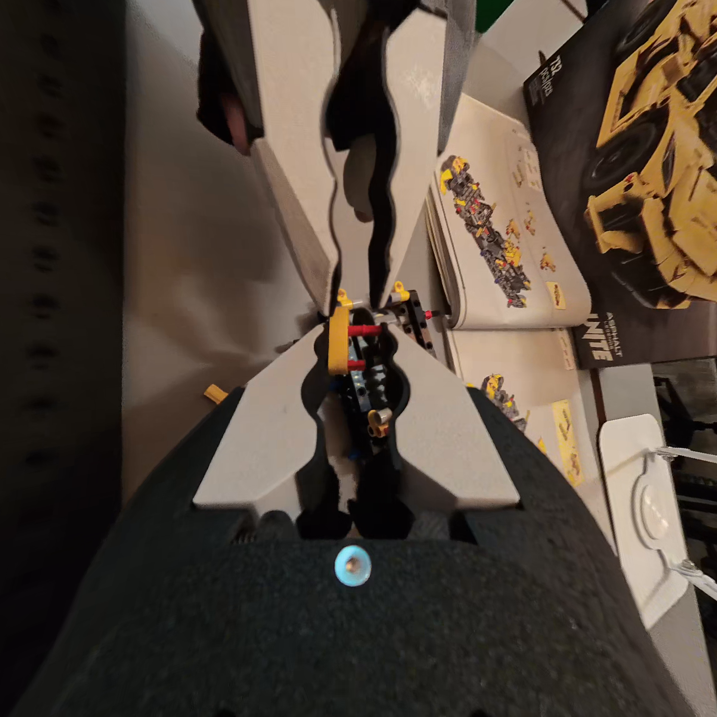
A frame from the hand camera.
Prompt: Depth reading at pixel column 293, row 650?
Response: 4.1 cm

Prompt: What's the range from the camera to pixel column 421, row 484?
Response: 6.7 cm

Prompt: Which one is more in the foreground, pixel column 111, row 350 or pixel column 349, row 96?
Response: pixel column 349, row 96

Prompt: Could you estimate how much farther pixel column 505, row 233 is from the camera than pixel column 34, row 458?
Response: 19.6 cm

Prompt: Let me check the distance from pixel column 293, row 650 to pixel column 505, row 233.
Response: 36.2 cm

